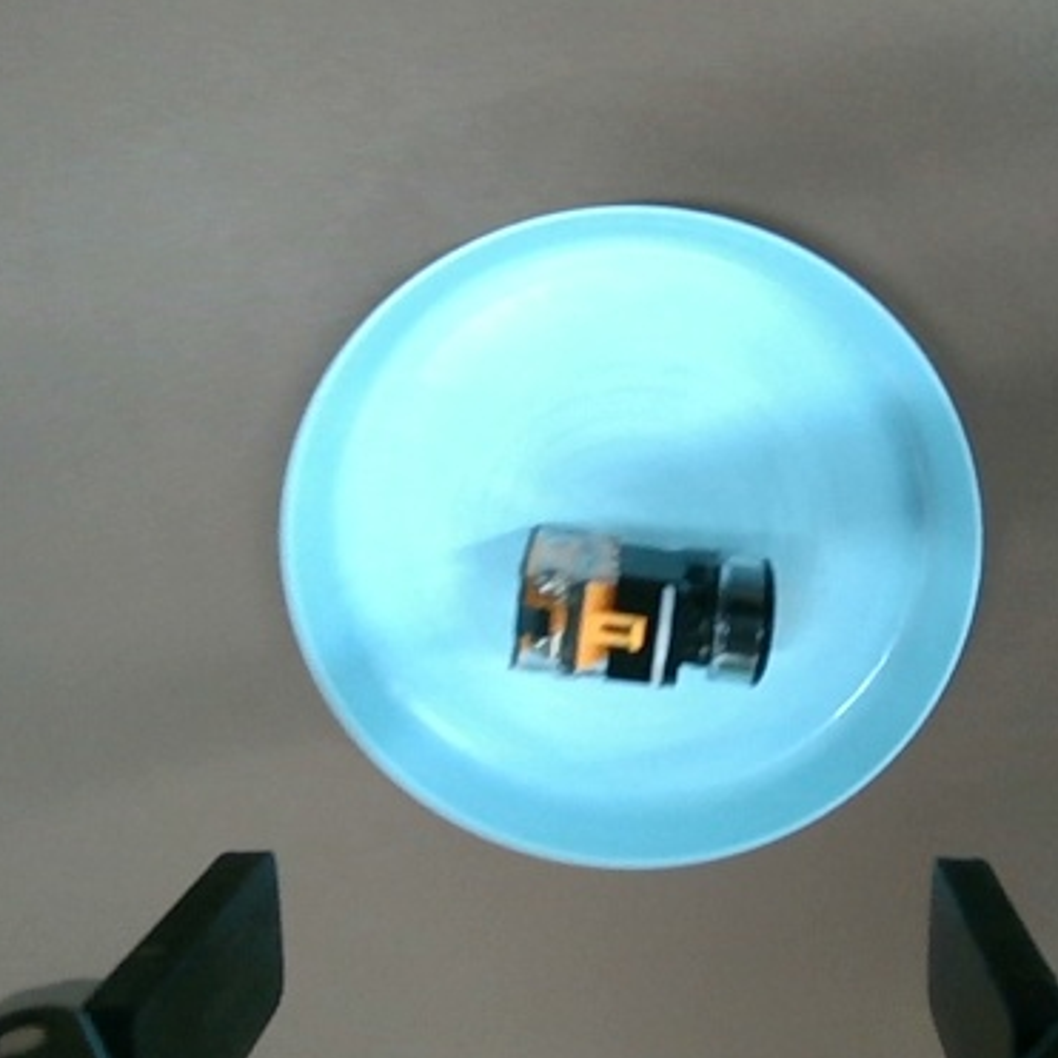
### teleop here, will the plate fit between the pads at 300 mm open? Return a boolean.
true

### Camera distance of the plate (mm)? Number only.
289

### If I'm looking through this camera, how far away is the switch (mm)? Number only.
277

